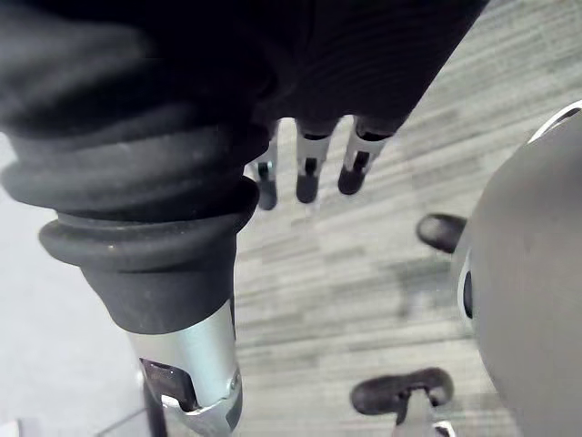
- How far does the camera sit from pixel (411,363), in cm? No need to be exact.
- 52 cm.
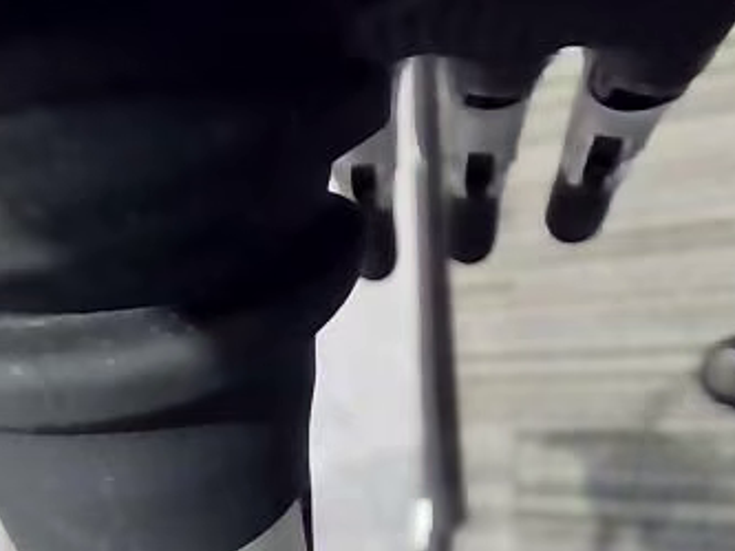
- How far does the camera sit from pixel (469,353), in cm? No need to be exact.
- 65 cm.
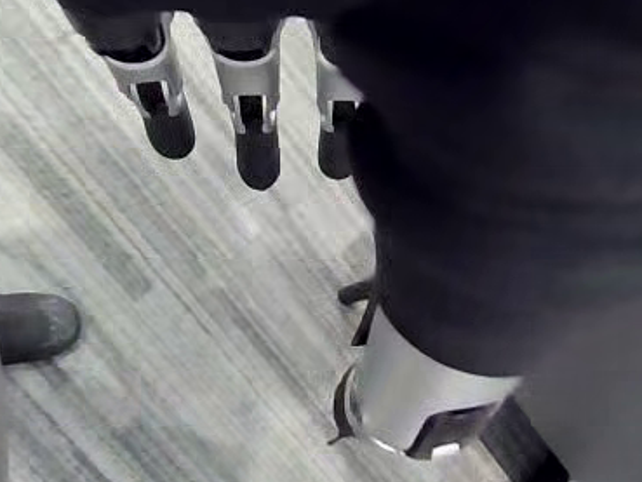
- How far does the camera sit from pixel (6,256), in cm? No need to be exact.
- 54 cm.
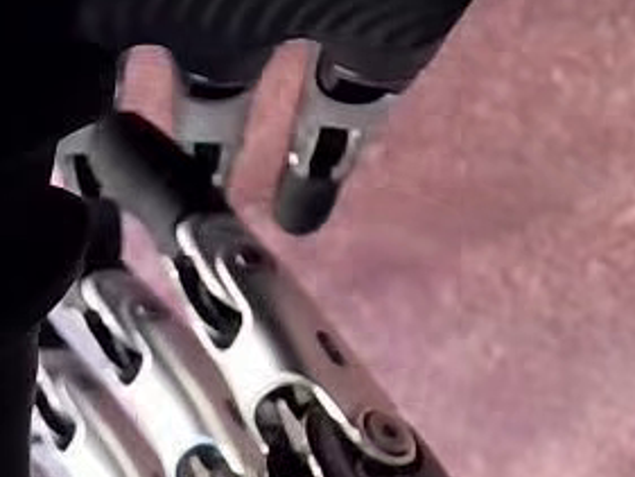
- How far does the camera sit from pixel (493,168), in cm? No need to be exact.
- 24 cm.
